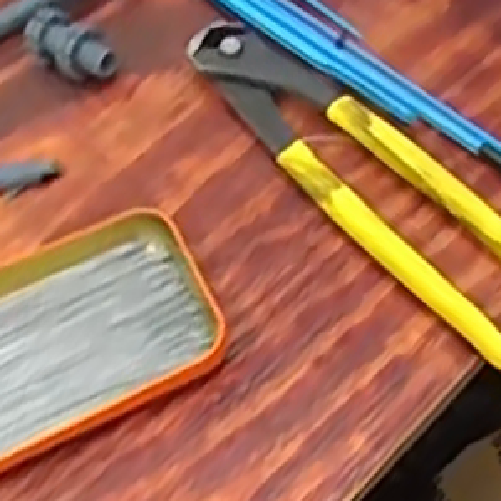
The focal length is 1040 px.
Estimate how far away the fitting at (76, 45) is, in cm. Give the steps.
Edges: (26, 23), (116, 72)
Physical span: about 4.5 cm
Span in pixels = sqrt((116 - 26)^2 + (72 - 23)^2) = 102 px
Depth = focal length * physical span / span in pixels = 1040 * 4.5 / 102 = 45.9 cm
